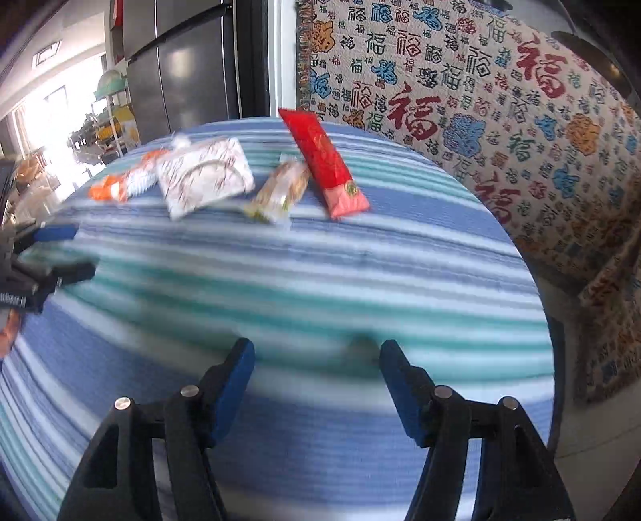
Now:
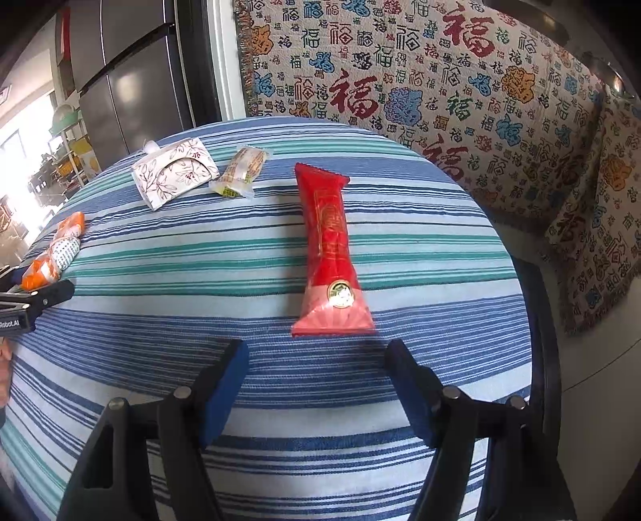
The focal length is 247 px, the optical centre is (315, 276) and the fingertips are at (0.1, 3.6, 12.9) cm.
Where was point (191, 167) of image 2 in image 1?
[223, 173]
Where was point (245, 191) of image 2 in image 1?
[281, 219]
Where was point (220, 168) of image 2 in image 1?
[257, 178]
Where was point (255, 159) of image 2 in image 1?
[299, 178]
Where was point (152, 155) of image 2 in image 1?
[181, 151]
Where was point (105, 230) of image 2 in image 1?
[119, 226]
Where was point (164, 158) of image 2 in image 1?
[192, 158]
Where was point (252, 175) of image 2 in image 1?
[293, 200]
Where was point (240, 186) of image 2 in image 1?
[276, 212]
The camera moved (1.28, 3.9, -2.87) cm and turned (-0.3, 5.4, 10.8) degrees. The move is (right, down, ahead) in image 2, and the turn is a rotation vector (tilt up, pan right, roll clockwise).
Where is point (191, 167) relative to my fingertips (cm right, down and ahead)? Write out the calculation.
In image 1: (223, 173)
Lens distortion: too large to triangulate
Depth: about 21.7 cm
Right of the camera: about -13.0 cm
Down from the camera: about -11.4 cm
Offset = (right, down, depth) - fingertips = (-13.0, -11.4, 21.7) - (0.1, 3.6, 12.9) = (-13.1, -15.0, 8.8) cm
Between the fingers? no
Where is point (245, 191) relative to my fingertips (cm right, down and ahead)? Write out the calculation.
In image 1: (281, 219)
Lens distortion: too large to triangulate
Depth: about 20.5 cm
Right of the camera: about -6.3 cm
Down from the camera: about -7.5 cm
Offset = (right, down, depth) - fingertips = (-6.3, -7.5, 20.5) - (0.1, 3.6, 12.9) = (-6.4, -11.1, 7.6) cm
Between the fingers? no
